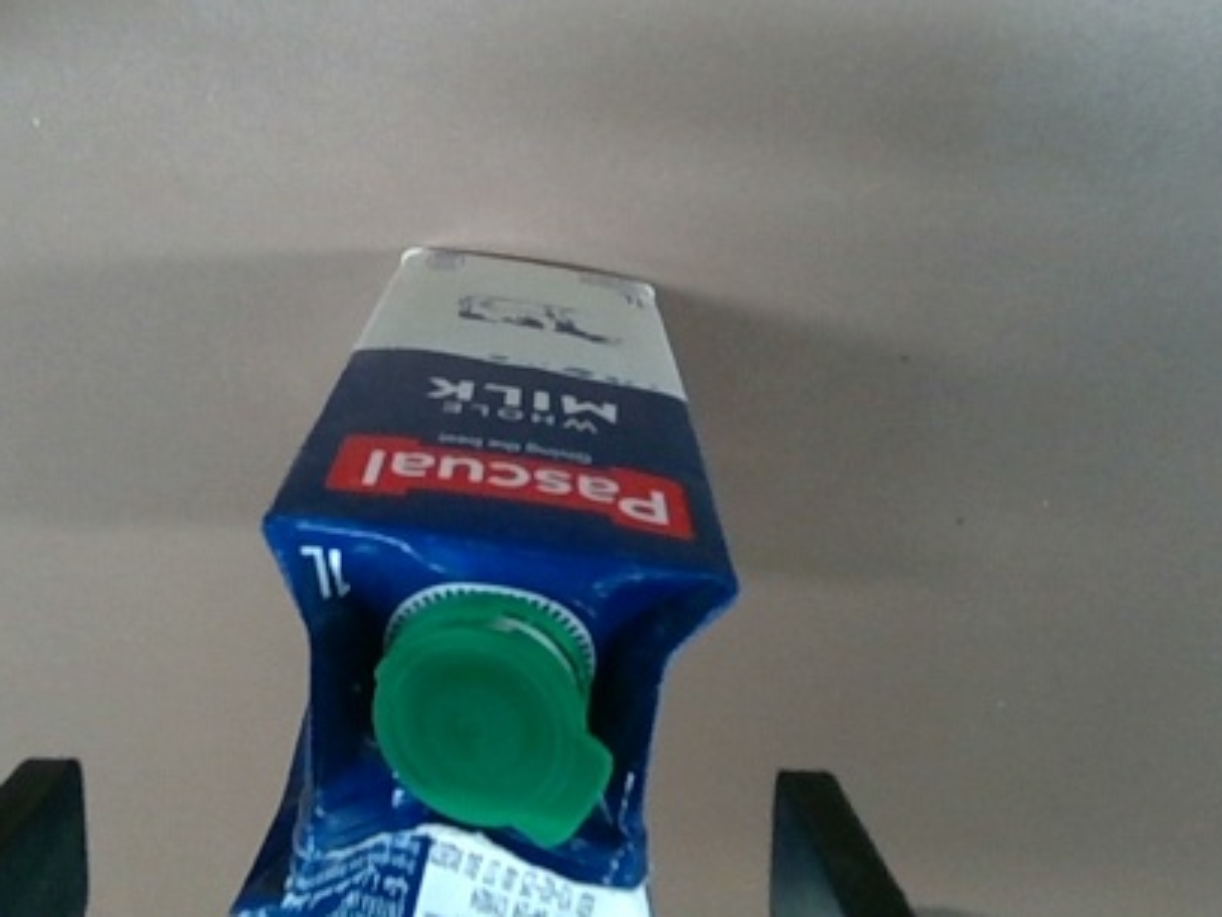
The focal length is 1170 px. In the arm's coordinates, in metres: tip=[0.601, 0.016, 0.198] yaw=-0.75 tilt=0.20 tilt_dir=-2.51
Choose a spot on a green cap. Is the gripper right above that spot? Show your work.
Green cap: at (490, 713)
Where the gripper would land: (433, 816)
Offset right in the image ≈ 0.008 m
Offset up in the image ≈ 0.017 m
Image right, in the arm's axes = (cos(yaw), sin(yaw)) = (cos(-0.75), sin(-0.75)) = (0.732, -0.682)
Image up, in the arm's axes = (-sin(yaw), cos(yaw)) = (0.682, 0.732)
Move = offset right × image right + offset up × image up = 0.008 × (0.732, -0.682) + 0.017 × (0.682, 0.732) = (0.017, 0.007) m
New position = tip + move = (0.601, 0.016) + (0.017, 0.007) = (0.618, 0.023) m
Length of the move = √(0.017² + 0.007²) = 0.018 m
Lined up (within 0.02 m)? 0.018 < 0.02, so yes
